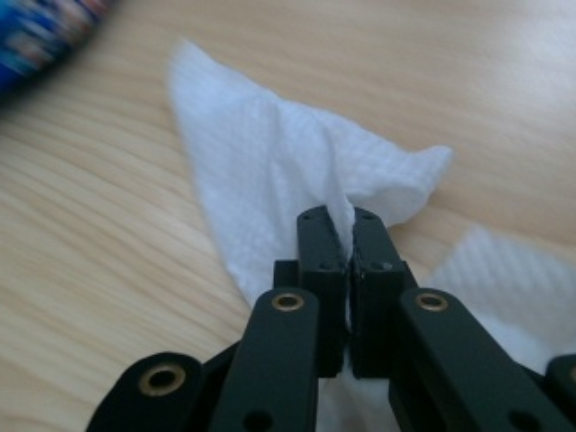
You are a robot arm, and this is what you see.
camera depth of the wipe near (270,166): 12 cm
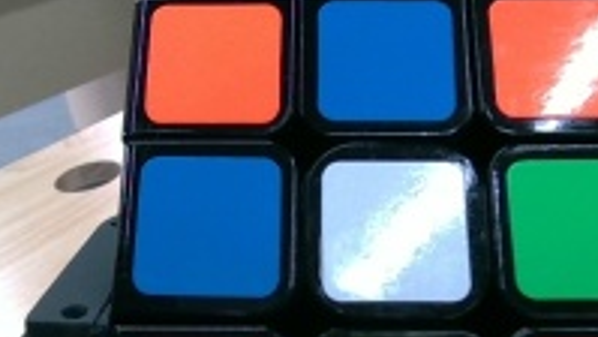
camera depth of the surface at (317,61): 8 cm
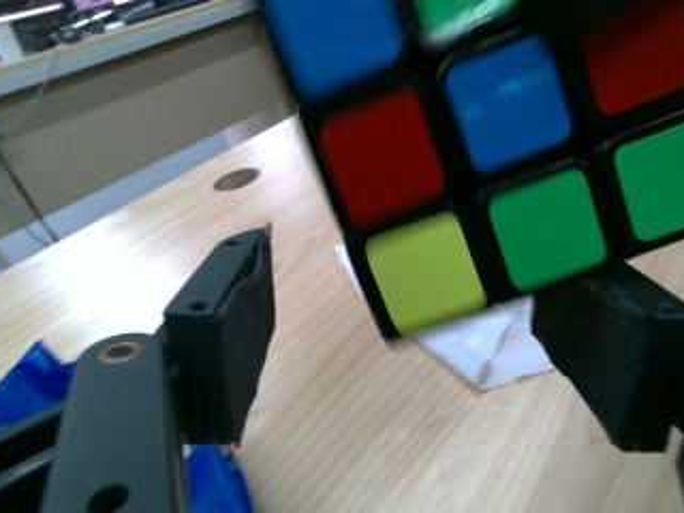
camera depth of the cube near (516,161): 6 cm
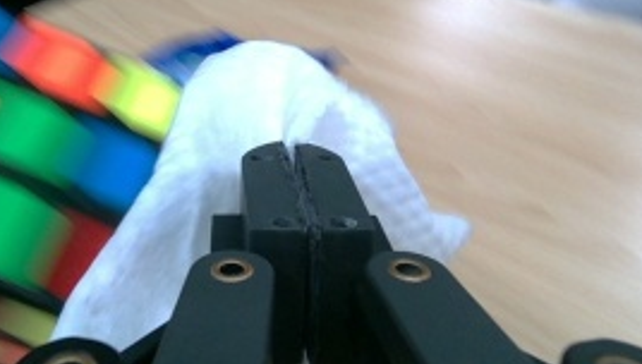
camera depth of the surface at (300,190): 9 cm
